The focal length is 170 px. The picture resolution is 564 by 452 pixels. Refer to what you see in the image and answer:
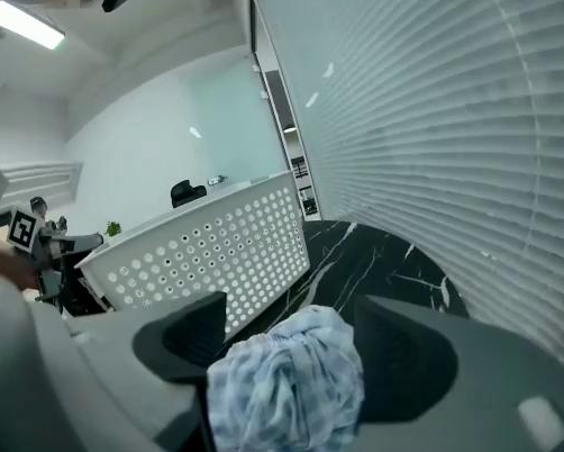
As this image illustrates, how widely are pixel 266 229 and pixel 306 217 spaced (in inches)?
71.63

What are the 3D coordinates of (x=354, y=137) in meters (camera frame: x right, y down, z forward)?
(0.220, -0.264, 0.447)

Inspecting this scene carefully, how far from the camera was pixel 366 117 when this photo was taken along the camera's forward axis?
0.357 metres

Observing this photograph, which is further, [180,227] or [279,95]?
[279,95]

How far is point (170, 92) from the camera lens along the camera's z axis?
144.4 centimetres

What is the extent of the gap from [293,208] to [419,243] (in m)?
0.314

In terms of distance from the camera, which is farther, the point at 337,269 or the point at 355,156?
the point at 355,156

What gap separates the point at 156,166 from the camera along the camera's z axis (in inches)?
67.73

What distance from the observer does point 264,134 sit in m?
1.710

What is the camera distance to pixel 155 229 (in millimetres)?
171

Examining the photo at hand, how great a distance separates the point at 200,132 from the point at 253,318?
2.018 metres

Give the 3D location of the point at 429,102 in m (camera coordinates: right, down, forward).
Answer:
(0.251, -0.203, 0.185)

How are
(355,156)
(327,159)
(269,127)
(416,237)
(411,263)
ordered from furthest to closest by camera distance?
1. (269,127)
2. (327,159)
3. (355,156)
4. (416,237)
5. (411,263)

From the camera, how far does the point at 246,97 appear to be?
155.8cm

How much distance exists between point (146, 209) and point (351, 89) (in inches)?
97.96

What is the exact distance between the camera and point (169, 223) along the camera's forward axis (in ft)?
0.589

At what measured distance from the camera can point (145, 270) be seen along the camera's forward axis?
171 millimetres

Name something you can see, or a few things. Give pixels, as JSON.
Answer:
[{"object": "crumpled cloth", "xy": [287, 396]}]
